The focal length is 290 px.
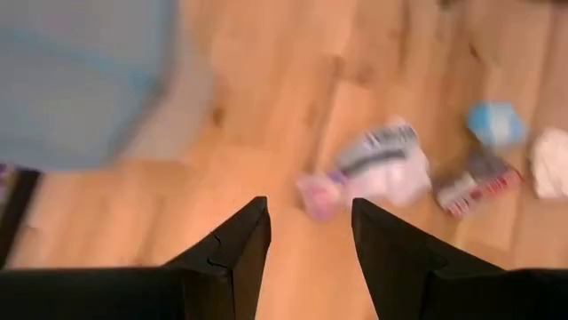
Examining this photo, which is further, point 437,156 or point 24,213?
point 24,213

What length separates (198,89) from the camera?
0.379 m

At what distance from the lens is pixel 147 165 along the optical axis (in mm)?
373

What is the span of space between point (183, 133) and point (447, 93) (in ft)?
1.080

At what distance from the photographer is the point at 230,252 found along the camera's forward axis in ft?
0.211

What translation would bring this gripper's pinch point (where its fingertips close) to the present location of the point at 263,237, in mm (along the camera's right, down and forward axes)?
(-18, 6, -13)

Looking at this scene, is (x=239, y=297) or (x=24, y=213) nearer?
(x=239, y=297)

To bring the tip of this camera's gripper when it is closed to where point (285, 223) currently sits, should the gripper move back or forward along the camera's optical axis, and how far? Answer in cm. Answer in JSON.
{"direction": "forward", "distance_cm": 22.8}

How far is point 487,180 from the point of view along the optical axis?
30.2 centimetres

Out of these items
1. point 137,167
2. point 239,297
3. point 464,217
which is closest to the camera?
point 239,297

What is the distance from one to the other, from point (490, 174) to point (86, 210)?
488mm

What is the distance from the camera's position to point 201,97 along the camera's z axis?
14.83 inches

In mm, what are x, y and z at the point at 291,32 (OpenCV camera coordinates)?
(7, -170, 375)

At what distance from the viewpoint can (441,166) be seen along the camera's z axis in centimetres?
32.5

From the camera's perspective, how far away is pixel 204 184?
35.8 cm

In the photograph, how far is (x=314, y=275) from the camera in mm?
324

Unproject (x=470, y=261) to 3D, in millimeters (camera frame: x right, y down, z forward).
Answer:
(40, 21, 61)

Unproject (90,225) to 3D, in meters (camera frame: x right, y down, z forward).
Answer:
(-0.255, 0.081, 0.370)

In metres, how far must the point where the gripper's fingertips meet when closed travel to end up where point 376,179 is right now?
0.213

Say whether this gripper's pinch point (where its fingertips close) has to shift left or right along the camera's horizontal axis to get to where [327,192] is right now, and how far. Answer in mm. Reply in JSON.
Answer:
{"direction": "right", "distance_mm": 34}

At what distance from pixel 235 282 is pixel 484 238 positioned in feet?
1.107

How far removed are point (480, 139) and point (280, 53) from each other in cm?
25.4

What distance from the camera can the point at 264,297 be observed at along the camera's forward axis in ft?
1.073

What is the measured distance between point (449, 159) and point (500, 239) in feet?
0.325

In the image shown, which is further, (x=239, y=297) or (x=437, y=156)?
(x=437, y=156)

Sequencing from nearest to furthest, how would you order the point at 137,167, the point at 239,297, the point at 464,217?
1. the point at 239,297
2. the point at 464,217
3. the point at 137,167

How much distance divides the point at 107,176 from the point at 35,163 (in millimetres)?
134
